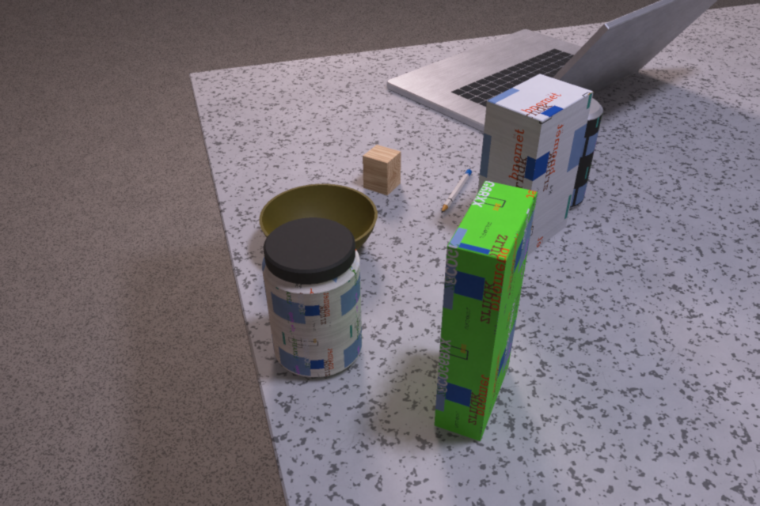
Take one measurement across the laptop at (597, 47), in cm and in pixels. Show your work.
True size ≈ 42.6 cm
Edges: (426, 106), (701, 13)
Apparent size = √((701 - 426)² + (106 - 13)²) = 290 px
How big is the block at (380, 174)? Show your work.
True size ≈ 5.6 cm
Edges: (380, 193), (382, 146)
Apparent size = √((382 - 380)² + (193 - 146)²) = 47 px
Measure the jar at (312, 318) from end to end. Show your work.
True size ≈ 13.6 cm
Edges: (309, 217), (314, 376)
Apparent size = √((314 - 309)² + (376 - 217)²) = 159 px
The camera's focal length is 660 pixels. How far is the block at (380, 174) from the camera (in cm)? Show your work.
Depth = focal length · true size / apparent size = 660 · 5.6 / 47 = 78.6 cm
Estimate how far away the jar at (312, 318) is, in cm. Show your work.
Depth = focal length · true size / apparent size = 660 · 13.6 / 159 = 56.5 cm
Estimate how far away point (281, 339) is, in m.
0.559
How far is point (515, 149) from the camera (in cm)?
64.3
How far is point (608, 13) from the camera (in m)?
3.429
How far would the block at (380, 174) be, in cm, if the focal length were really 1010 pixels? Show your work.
Depth = focal length · true size / apparent size = 1010 · 5.6 / 47 = 120.3 cm
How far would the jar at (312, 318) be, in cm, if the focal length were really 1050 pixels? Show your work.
Depth = focal length · true size / apparent size = 1050 · 13.6 / 159 = 89.8 cm
